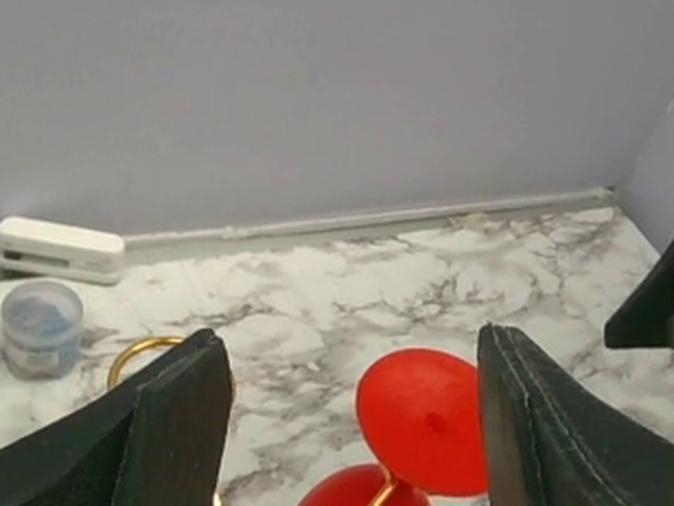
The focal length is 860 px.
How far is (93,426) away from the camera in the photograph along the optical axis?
9.9 centimetres

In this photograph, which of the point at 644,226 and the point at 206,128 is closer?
the point at 206,128

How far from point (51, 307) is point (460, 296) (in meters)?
0.407

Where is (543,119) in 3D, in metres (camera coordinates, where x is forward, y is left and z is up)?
(0.965, -0.236, 0.153)

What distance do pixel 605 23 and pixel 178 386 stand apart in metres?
0.872

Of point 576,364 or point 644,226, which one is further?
point 644,226

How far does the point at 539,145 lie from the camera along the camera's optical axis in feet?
3.276

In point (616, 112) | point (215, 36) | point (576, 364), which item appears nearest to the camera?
point (215, 36)

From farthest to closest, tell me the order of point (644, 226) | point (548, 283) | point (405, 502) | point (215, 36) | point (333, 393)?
point (644, 226)
point (548, 283)
point (333, 393)
point (215, 36)
point (405, 502)

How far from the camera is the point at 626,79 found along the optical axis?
3.202 feet

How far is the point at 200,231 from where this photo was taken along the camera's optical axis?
33.63 inches

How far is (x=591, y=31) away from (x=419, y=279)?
32.0 centimetres

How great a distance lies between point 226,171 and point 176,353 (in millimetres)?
699

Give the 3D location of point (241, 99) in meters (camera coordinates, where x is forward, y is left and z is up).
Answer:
(0.764, 0.083, 0.136)

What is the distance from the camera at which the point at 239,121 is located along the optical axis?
780 millimetres

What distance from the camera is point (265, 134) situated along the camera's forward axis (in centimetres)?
80.7

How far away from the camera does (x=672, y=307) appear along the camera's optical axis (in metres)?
0.406

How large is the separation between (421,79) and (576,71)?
0.205 m

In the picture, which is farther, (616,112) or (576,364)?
(616,112)

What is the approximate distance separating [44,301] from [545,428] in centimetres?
63.9

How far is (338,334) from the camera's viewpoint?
0.806 meters

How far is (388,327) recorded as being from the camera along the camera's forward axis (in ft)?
2.719

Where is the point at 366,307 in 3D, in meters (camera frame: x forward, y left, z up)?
(0.840, -0.030, -0.053)
